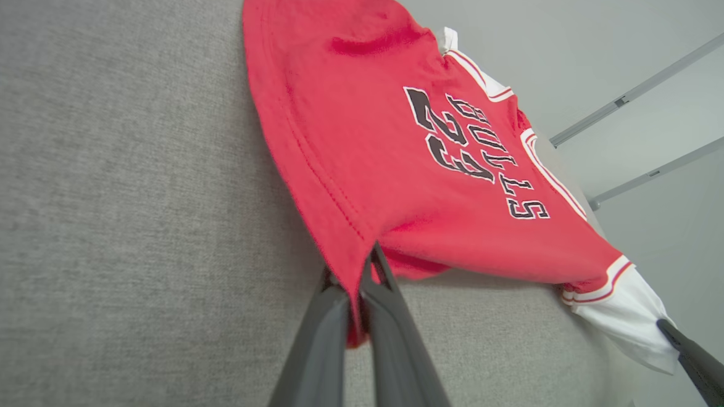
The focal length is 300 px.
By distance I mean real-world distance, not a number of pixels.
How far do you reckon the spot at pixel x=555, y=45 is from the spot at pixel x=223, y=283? 1.027 m.
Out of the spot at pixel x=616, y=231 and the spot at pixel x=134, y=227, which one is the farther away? The spot at pixel x=616, y=231.
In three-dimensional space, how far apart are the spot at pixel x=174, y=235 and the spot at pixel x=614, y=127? 1.562 m.
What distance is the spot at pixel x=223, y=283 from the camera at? 0.119 m.
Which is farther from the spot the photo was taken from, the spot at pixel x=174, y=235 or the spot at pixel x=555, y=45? The spot at pixel x=555, y=45.
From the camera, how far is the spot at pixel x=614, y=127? 1.193 m.
